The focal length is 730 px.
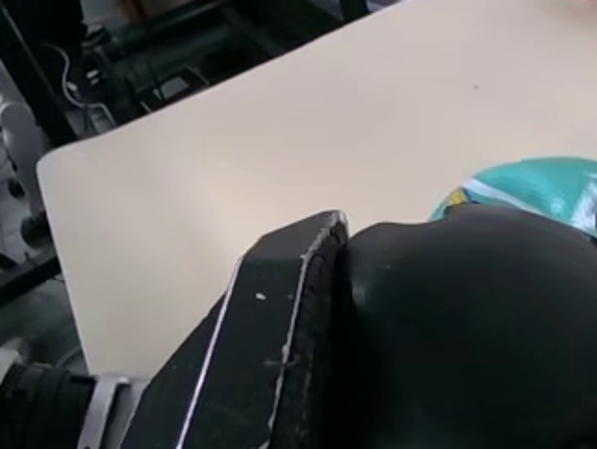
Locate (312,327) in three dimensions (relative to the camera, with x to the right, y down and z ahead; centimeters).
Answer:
(0.2, 1.0, 7.3)

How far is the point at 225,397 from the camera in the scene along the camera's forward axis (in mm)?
63

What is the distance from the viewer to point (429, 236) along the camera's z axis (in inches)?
3.30

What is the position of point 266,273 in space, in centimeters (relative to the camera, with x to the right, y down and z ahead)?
(-0.3, 0.5, 7.6)

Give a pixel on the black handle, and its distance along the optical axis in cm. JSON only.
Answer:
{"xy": [469, 394], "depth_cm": 6.8}

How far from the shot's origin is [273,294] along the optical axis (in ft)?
0.24

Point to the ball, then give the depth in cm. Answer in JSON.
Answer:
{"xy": [571, 192], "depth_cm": 30.5}

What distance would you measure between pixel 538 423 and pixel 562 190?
10.36 inches

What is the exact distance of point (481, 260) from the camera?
0.256 feet

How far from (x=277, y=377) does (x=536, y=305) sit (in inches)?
1.09

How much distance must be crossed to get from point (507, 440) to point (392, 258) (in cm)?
2.5

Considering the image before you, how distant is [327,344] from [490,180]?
11.15 inches

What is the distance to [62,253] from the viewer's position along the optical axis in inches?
26.84

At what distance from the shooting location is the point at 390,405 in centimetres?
7.1

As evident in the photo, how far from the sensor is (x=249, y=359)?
0.217ft

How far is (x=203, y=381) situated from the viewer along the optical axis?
0.215 feet
